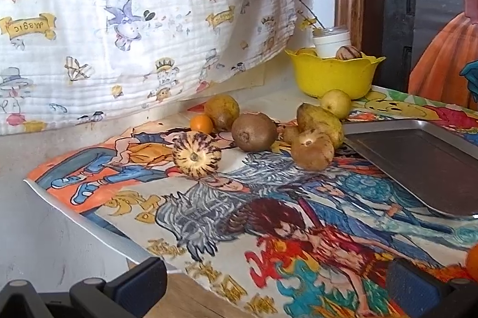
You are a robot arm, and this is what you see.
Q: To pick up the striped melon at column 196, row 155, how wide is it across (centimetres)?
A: 4.8 cm
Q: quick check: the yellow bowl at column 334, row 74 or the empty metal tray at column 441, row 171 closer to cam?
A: the empty metal tray
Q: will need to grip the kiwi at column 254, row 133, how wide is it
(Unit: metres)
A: 0.057 m
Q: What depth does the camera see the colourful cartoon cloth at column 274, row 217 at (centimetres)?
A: 27.7 cm
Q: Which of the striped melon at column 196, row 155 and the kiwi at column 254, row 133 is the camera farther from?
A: the kiwi
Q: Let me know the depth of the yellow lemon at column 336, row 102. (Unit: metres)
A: 0.565 m
